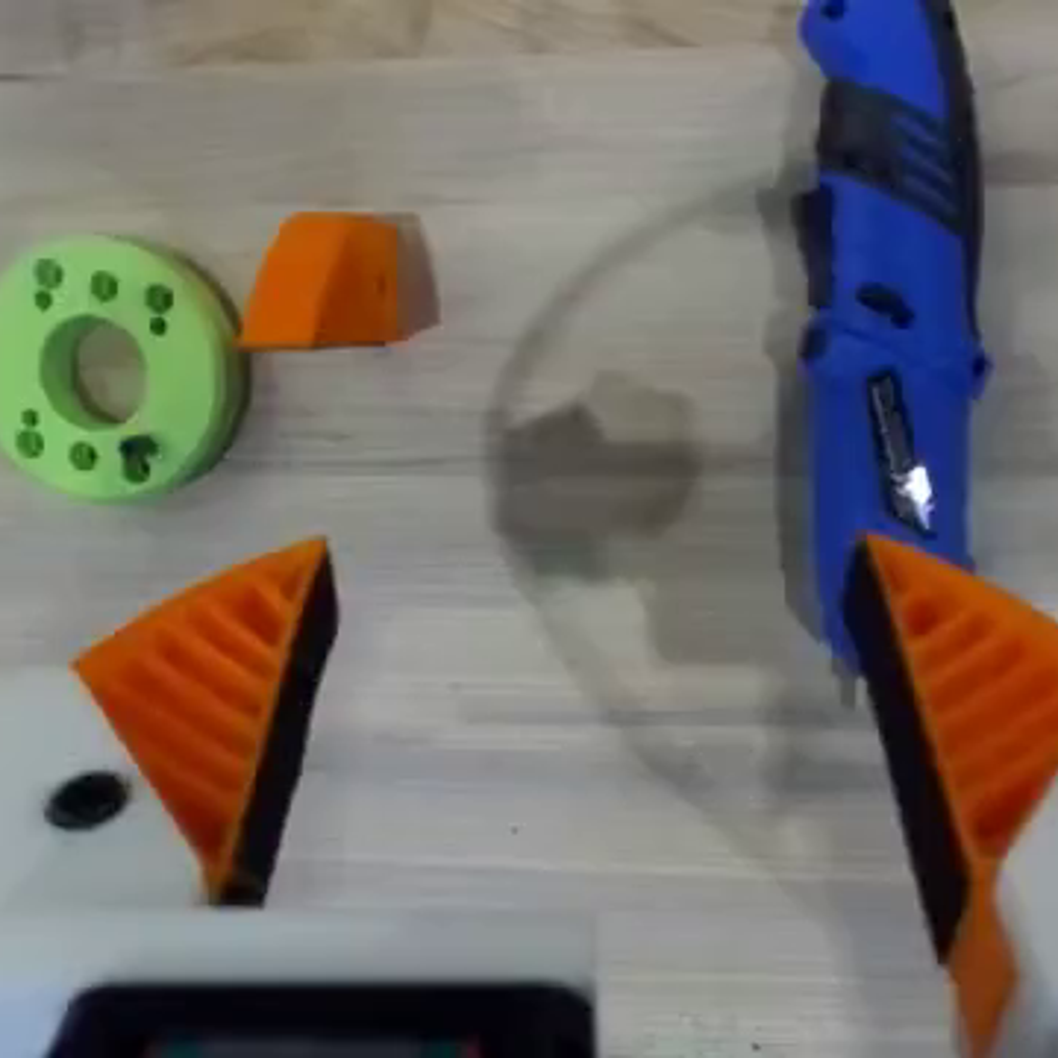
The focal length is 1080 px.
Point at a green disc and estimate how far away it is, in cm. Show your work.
Location: (86, 280)
Edge pixels: (58, 489), (152, 255)
Span in pixels = √((152 − 58)² + (489 − 255)²) = 252 px
Actual span ≈ 8.7 cm
Depth = focal length × actual span ÷ span in pixels = 1080 × 8.7 ÷ 252 = 37.3 cm
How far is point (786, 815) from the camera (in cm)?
38.2
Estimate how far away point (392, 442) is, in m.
0.373
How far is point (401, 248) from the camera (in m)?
0.360
